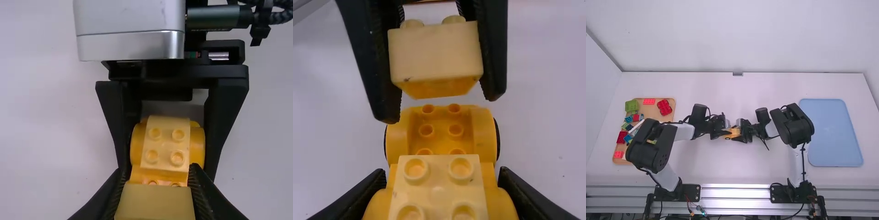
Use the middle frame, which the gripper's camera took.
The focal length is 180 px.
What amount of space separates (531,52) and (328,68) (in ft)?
0.737

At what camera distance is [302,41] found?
25.6 cm

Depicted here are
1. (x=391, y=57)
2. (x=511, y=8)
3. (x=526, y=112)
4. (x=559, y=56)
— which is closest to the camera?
(x=391, y=57)

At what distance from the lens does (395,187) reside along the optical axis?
0.064 metres

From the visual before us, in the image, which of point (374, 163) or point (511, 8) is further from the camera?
point (511, 8)

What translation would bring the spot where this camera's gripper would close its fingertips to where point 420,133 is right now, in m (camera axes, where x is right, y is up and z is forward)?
(-0.011, 0.024, 0.002)

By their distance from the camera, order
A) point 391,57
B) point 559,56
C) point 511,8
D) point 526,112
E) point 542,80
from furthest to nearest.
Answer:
1. point 511,8
2. point 559,56
3. point 542,80
4. point 526,112
5. point 391,57

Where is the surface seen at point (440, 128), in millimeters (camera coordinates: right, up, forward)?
(0, -9, 101)

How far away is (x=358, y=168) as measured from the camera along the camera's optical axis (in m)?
0.113

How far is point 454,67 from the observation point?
0.062 meters

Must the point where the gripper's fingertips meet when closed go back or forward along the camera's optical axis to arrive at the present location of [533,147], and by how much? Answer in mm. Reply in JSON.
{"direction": "forward", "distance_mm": 20}

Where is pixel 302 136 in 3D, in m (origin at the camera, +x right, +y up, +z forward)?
(-0.105, -0.019, 0.135)

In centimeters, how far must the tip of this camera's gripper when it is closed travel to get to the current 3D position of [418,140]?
2.3

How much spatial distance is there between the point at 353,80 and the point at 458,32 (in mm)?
151

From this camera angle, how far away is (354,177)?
110 mm

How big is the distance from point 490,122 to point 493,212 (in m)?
0.042

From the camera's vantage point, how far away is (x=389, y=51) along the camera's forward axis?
6.2cm

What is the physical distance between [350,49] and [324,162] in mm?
163

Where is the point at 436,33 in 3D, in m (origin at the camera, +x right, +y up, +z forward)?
(-0.001, 0.028, 0.063)

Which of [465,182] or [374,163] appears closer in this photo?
[465,182]

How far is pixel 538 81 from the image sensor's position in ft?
0.521

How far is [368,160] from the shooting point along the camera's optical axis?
117mm

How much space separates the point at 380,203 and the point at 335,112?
11.2 centimetres

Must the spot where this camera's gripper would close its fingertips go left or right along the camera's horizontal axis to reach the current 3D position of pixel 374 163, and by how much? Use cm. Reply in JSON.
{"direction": "left", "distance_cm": 4.3}

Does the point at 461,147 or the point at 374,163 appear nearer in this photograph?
the point at 461,147

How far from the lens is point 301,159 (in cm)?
12.1

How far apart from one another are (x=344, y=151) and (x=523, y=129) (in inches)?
4.95
